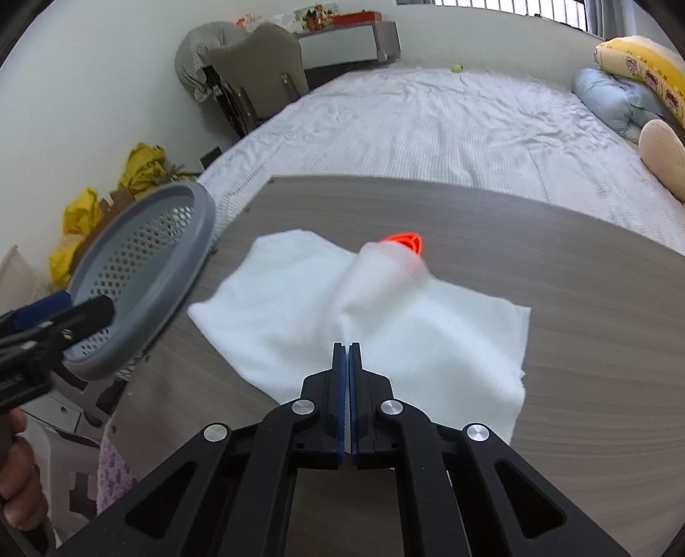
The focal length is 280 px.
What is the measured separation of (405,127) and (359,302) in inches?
20.80

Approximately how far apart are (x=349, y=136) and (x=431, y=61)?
3.734 feet

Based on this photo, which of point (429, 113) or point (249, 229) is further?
point (429, 113)

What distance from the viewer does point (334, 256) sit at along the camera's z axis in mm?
190

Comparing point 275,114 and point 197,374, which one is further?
point 275,114

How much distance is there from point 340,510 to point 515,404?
0.321 ft

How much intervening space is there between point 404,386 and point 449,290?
0.065m

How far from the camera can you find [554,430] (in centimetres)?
9.2

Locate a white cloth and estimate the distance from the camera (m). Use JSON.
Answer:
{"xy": [288, 299], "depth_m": 0.175}

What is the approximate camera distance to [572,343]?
11.5cm

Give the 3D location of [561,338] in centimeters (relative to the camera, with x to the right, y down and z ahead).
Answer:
(12.7, 3.3, 11.9)

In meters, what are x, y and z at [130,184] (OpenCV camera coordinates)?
(-0.966, -0.443, 0.924)

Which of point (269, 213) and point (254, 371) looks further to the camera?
point (269, 213)

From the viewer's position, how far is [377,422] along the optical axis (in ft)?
0.236

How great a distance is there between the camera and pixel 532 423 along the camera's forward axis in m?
0.099

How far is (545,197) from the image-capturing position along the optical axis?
0.323m

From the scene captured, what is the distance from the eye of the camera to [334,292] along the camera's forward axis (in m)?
0.158

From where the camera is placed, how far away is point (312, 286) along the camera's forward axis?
17.7 cm

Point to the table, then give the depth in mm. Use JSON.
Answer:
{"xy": [566, 307], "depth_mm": 130}
